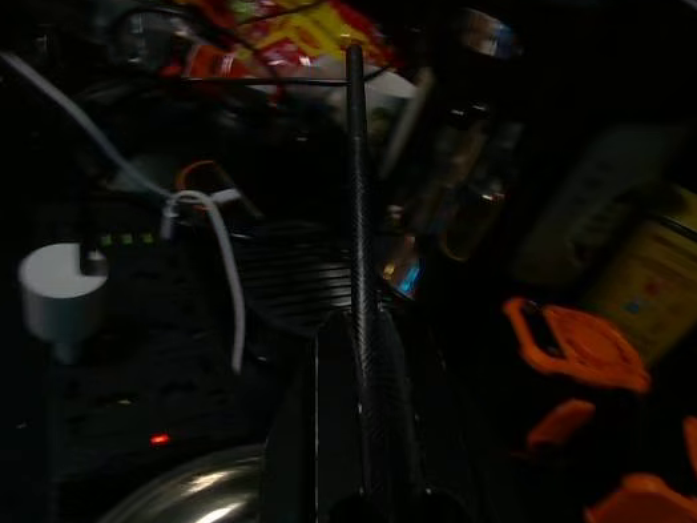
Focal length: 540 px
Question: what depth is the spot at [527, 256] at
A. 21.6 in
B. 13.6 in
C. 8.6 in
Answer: B

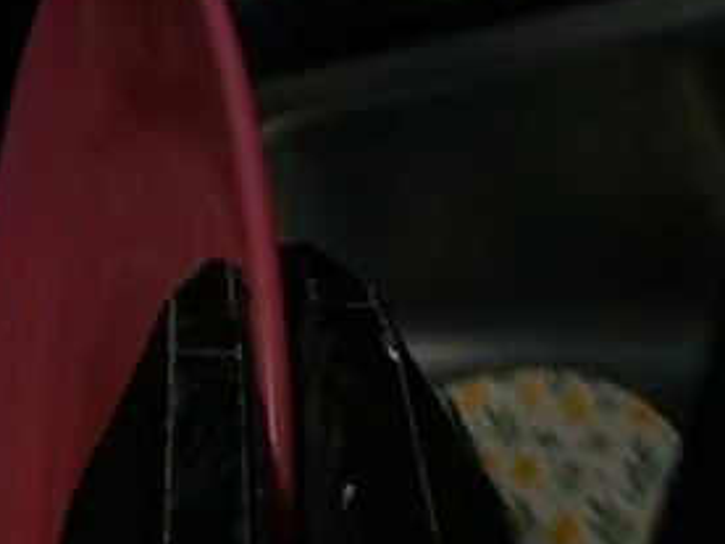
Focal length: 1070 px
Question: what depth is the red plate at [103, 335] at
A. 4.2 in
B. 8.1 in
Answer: B

